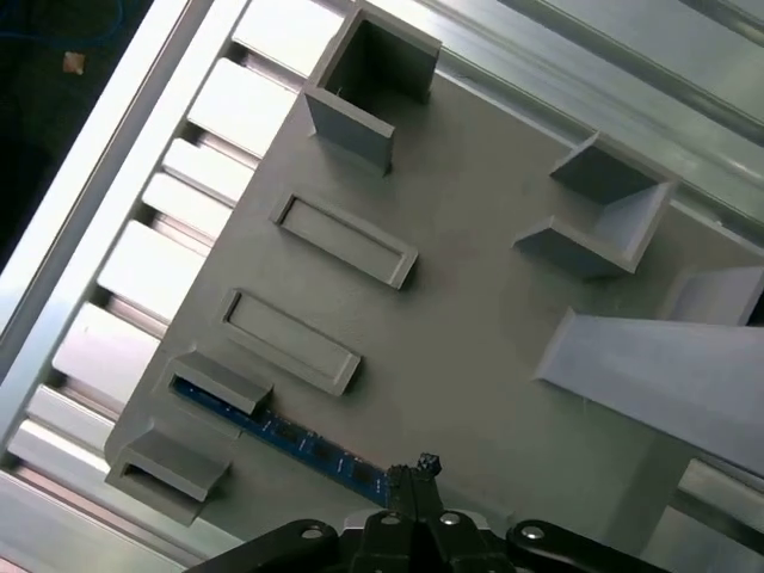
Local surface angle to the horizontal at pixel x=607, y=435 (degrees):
0°
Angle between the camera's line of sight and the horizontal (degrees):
88°
